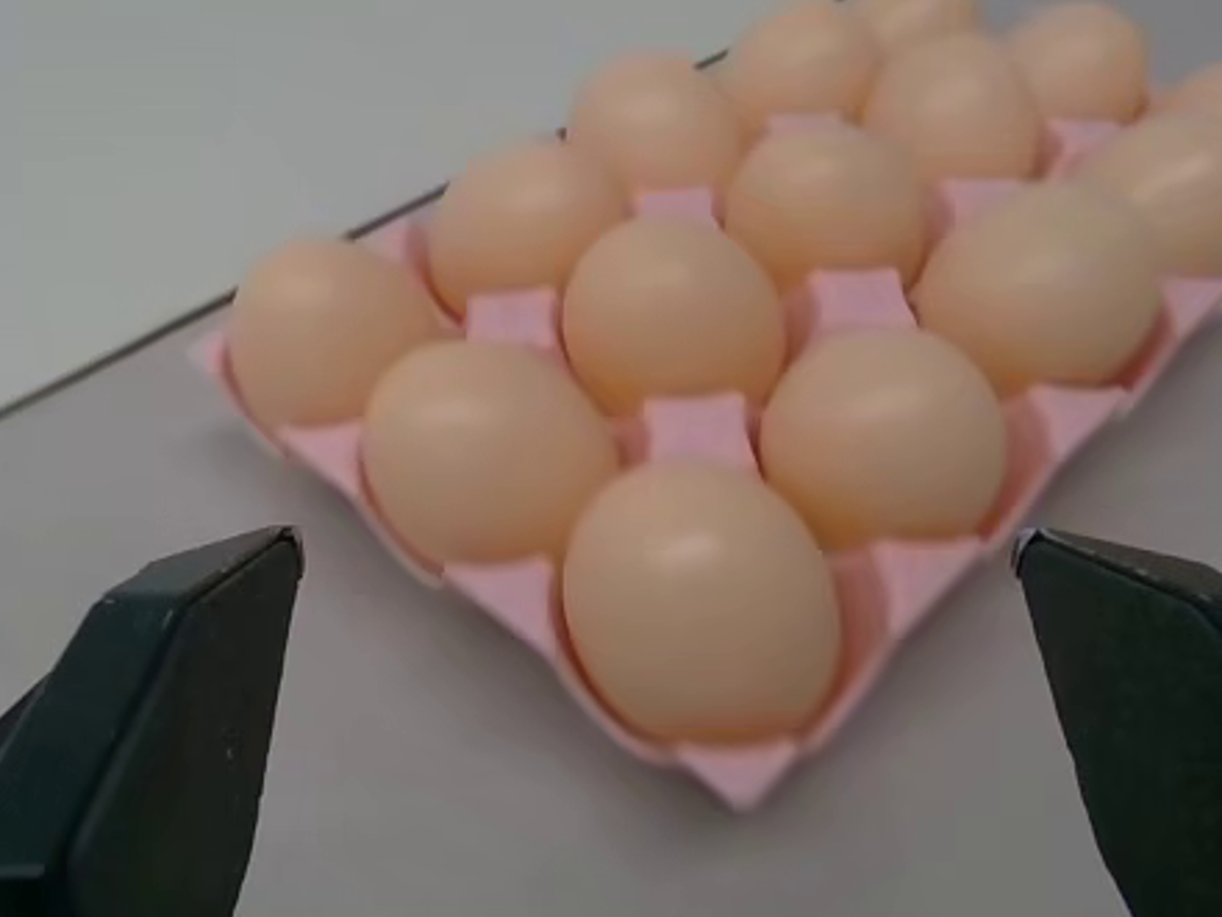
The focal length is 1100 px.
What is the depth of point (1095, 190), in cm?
19.3
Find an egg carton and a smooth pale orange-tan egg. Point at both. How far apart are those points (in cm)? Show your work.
Egg carton: at (892, 582), depth ~ 15.8 cm
Smooth pale orange-tan egg: at (701, 604), depth ~ 14.8 cm
Difference in the image plane ~ 2.9 cm
Depth difference = 15.8 - 14.8 = 1.0 cm
Straight-line distance = sqrt(difference in the image plane**2 + depth difference**2) = sqrt(2.9**2 + 1.0**2) = 3.1 cm
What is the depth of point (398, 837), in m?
0.160
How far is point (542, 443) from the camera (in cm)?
17.1
